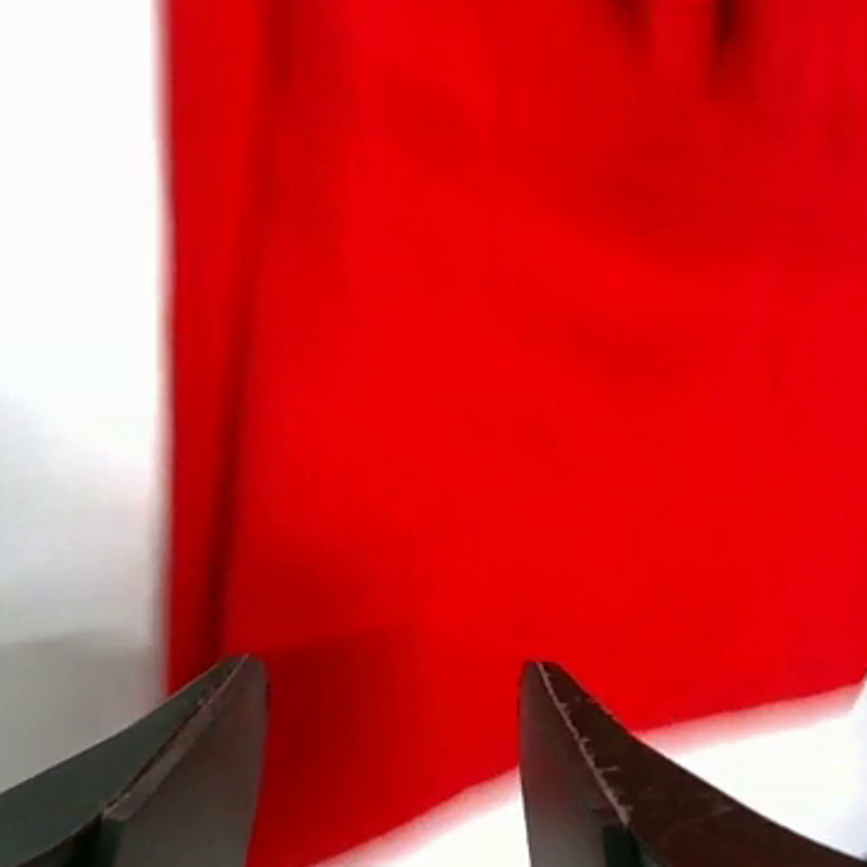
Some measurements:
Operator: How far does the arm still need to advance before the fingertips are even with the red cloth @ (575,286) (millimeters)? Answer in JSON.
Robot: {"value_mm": 105}
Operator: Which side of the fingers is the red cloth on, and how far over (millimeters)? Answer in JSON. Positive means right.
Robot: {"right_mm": 40}
